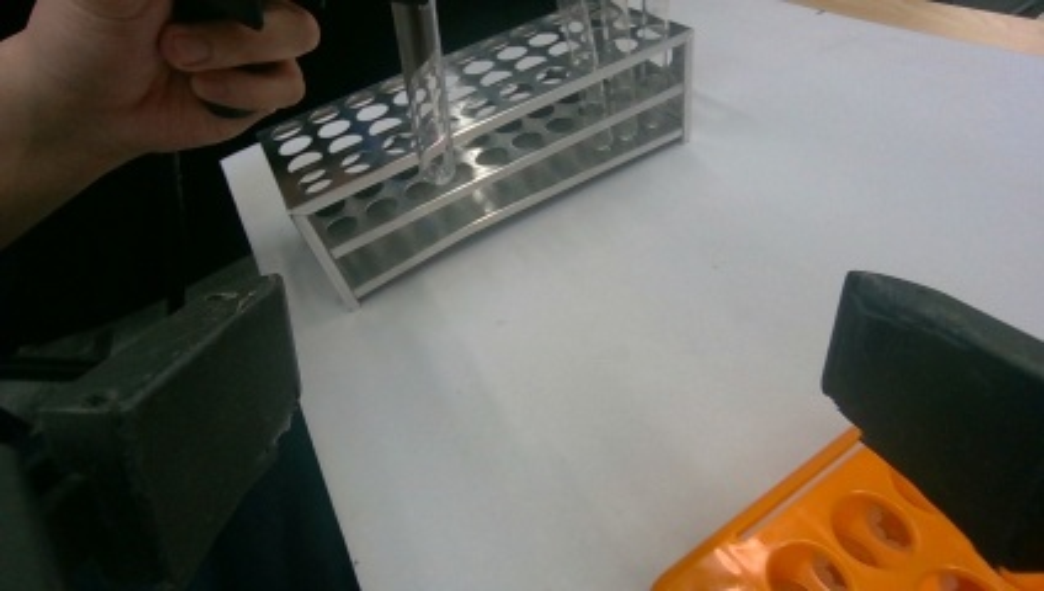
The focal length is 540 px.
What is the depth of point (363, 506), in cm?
21.9
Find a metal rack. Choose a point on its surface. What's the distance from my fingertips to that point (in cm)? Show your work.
Where the fingertips would meet: at (563, 336), depth ≈ 11.2 cm
Metal rack: at (377, 220), depth ≈ 28.5 cm
Ahead = object depth - fingertip depth = 28.5 - 11.2 = 17.3 cm
Right of the fingertips ≈ -8.5 cm
Down from the fingertips ≈ -4.9 cm
Straight-line distance = sqrt(ahead^2 + right^2 + down^2) = sqrt(17.3^2 + (-8.5)^2 + (-4.9)^2) = 19.9 cm
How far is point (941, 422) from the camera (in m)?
0.068
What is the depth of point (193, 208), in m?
1.250
